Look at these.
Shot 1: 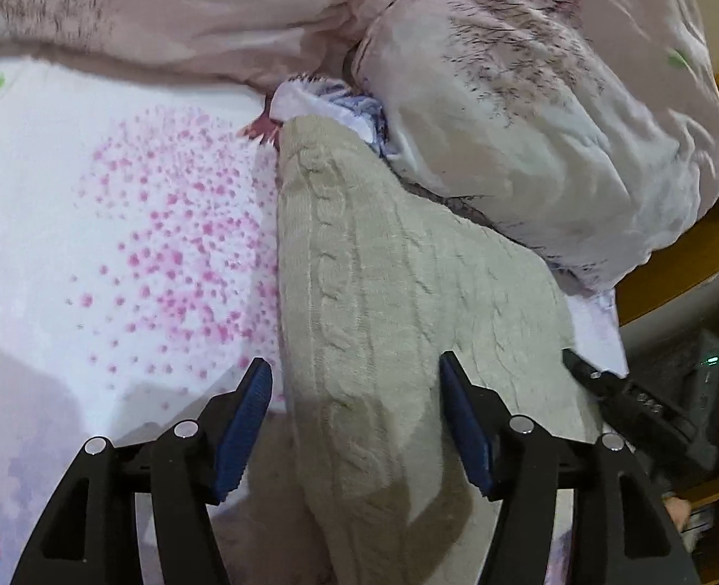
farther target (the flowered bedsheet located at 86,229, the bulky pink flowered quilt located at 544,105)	the bulky pink flowered quilt
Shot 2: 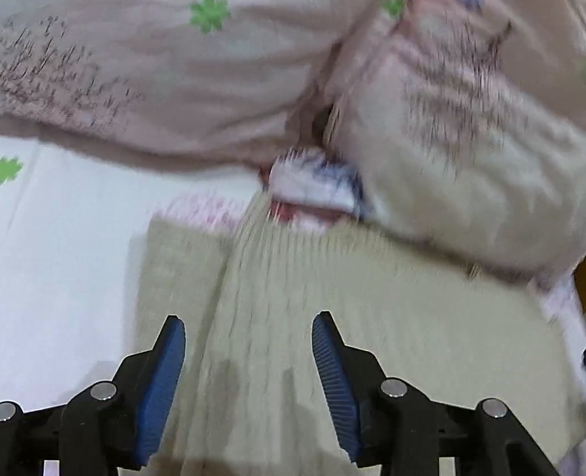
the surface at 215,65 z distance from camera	196 mm
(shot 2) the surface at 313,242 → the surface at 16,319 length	207 mm
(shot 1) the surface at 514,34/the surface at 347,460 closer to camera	the surface at 347,460
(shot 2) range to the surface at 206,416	142 mm
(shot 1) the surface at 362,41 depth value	195 mm
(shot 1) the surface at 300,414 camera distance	101 mm
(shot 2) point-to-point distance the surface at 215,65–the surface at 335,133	136 mm
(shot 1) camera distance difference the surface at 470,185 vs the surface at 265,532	132 mm
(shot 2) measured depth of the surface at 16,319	127 mm
